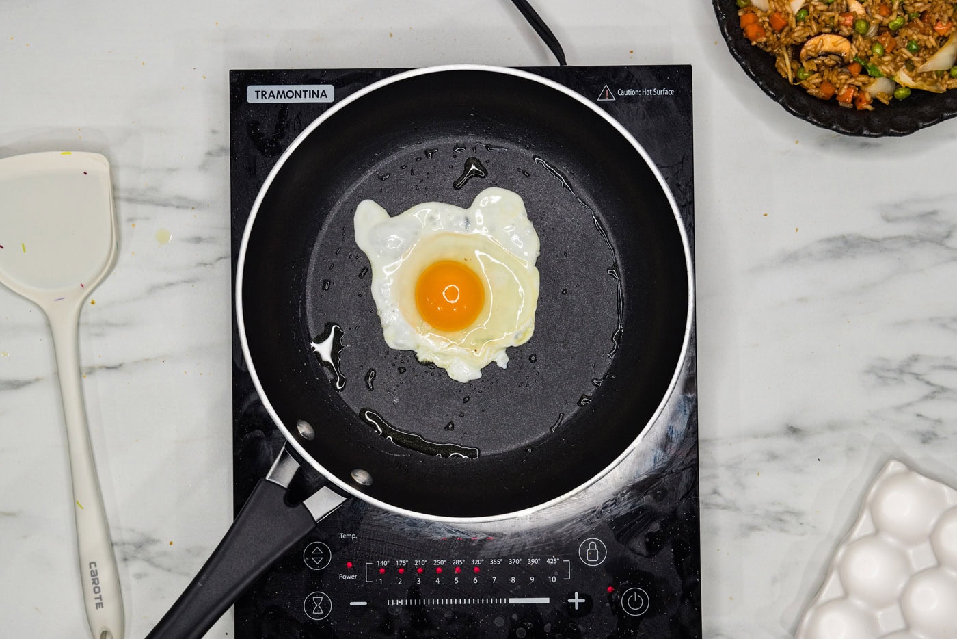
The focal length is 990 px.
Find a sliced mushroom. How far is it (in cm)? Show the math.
Location: (828, 47)
Endpoints: (801, 47), (853, 47)
Span in the image = 853 − 801 = 52 px
Physical span ≈ 3.0 cm
Distance = focal length × physical span / span in the image = 990 × 3.0 / 52 = 57.1 cm
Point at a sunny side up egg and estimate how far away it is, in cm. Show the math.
Location: (454, 278)
Endpoints: (361, 201), (524, 341)
Span in the image = √((524 − 361)² + (341 − 201)²) = 215 px
Physical span ≈ 13.1 cm
Distance = focal length × physical span / span in the image = 990 × 13.1 / 215 = 60.3 cm
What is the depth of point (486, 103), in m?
0.592
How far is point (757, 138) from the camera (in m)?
0.609
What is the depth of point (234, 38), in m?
0.608
